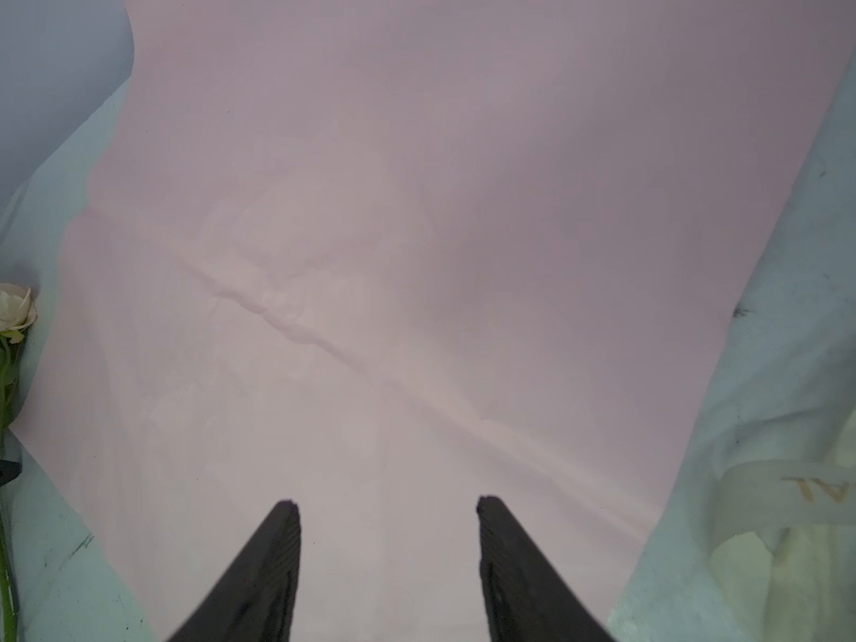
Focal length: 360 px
The paper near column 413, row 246 lies to the gripper's right.
Depth-wise, along the approach, the paper lies in front of the fingers by 0.166 meters.
